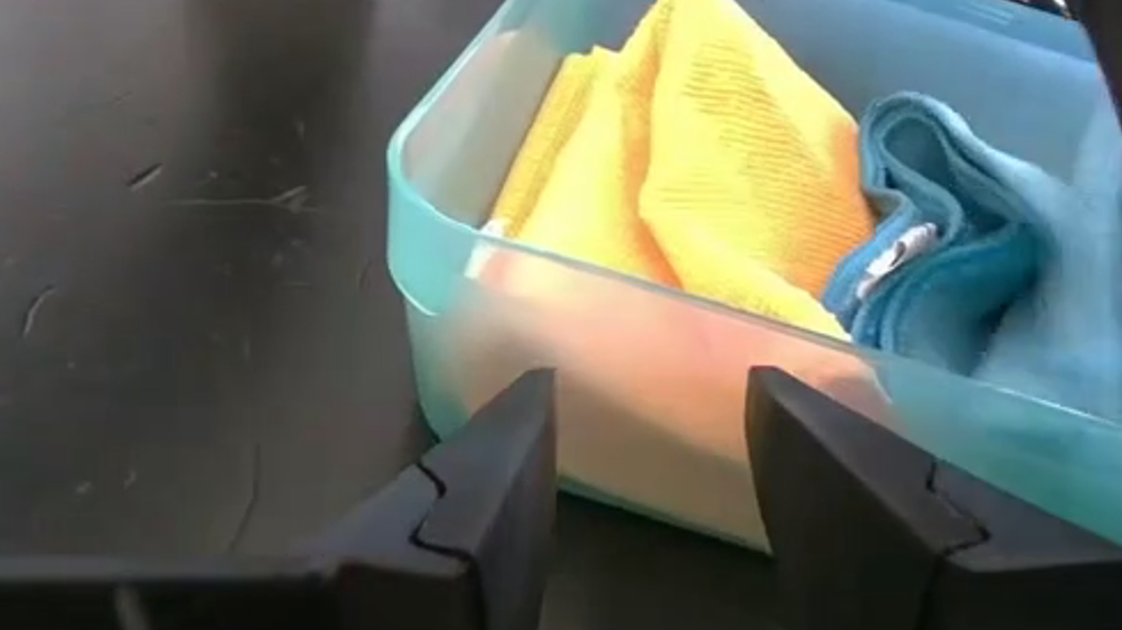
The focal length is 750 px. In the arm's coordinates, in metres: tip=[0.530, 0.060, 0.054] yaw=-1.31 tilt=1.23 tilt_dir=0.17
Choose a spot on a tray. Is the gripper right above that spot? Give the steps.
Tray: pixel (605, 408)
Where the gripper would land: (576, 581)
Error right in the picture ≈ -0.002 m
Error up in the picture ≈ 0.014 m
Picture right, in the arm's axes = (cos(yaw), sin(yaw)) = (cos(-1.31), sin(-1.31)) = (0.258, -0.966)
Picture up, in the arm's axes = (-sin(yaw), cos(yaw)) = (0.966, 0.258)
Move = error right × picture right + error up × picture up = -0.002 × (0.258, -0.966) + 0.014 × (0.966, 0.258) = (0.013, 0.006) m
New position = tip + move = (0.530, 0.060) + (0.013, 0.006) = (0.543, 0.066) m
Distance to move = √(0.013² + 0.006²) = 0.014 m
Lined up (within 0.02 m)? 0.014 < 0.02, so yes
